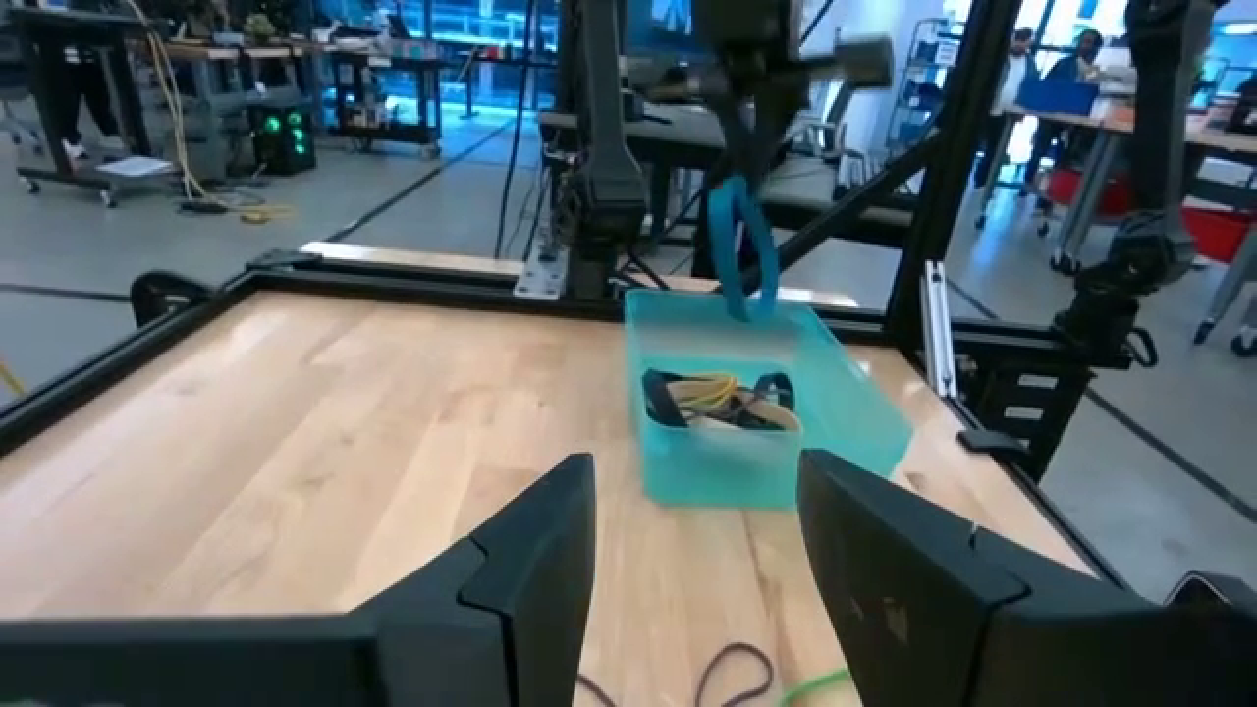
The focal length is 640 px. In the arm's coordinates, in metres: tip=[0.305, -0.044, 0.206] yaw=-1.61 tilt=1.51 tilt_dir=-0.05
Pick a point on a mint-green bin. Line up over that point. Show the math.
Mint-green bin: pixel (710, 468)
Where the gripper would land: below the image
Offset right in the image: about 0.059 m
Offset up in the image: about 0.263 m
Image right, in the arm's axes = (cos(yaw), sin(yaw)) = (cos(-1.61), sin(-1.61)) = (-0.039, -0.999)
Image up, in the arm's axes = (-sin(yaw), cos(yaw)) = (0.999, -0.039)
Move = offset right * image right + offset up * image up = 0.059 * (-0.039, -0.999) + 0.263 * (0.999, -0.039) = (0.260, -0.069) m
Target = tip + move = (0.305, -0.044) + (0.260, -0.069) = (0.565, -0.113) m
Distance to move = sqrt(0.260^2 + (-0.069)^2) = 0.269 m
Already lined up (within 0.02 m)? 0.269 >= 0.02, so no
